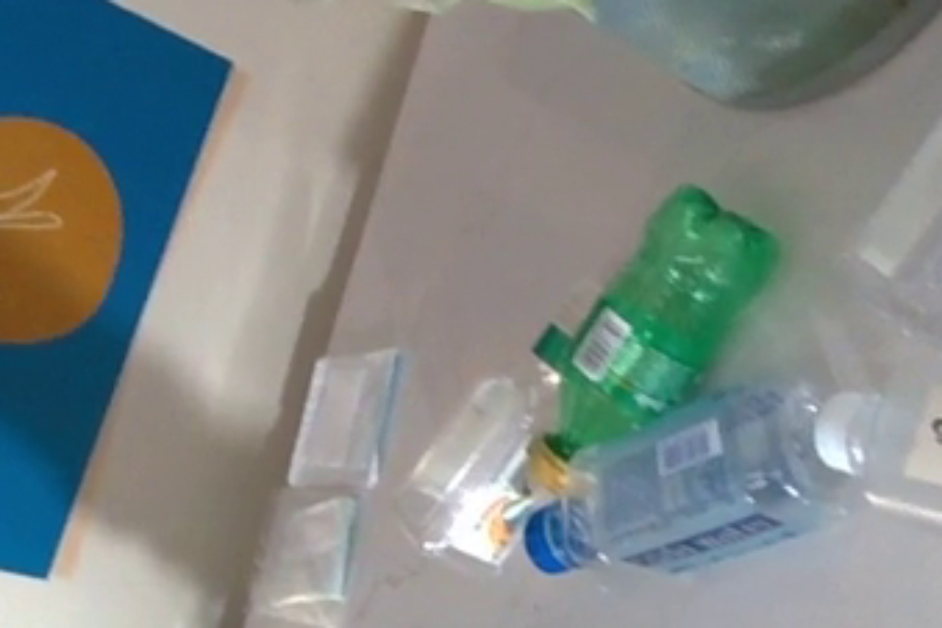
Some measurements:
Prompt: Should the robot shift its gripper right or left to close the space between the gripper and the green bottle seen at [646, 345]?
Options: right | left
Response: right

Prompt: How do I get the green bottle seen at [646, 345] to the location of the blue cap seen at [546, 532]? Answer in camera directions: left/right, up/down, forward/back.
Options: right 4.5 centimeters; up 8.8 centimeters; forward 1.2 centimeters | left 4.5 centimeters; down 8.8 centimeters; forward 1.2 centimeters | right 4.5 centimeters; down 8.8 centimeters; forward 1.2 centimeters | left 4.5 centimeters; up 8.8 centimeters; forward 1.2 centimeters
Response: left 4.5 centimeters; down 8.8 centimeters; forward 1.2 centimeters

